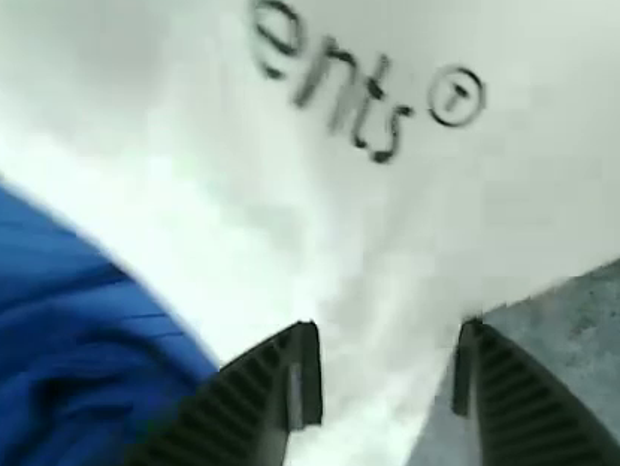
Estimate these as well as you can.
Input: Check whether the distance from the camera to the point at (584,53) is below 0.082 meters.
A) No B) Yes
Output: A
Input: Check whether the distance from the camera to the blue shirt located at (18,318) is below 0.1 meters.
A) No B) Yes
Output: A
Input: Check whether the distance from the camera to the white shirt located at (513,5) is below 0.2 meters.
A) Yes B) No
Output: A
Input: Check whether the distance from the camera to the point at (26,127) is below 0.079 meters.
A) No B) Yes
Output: A
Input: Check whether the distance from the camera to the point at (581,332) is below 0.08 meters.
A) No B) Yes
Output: A
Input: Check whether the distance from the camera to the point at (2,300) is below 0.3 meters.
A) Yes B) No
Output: A
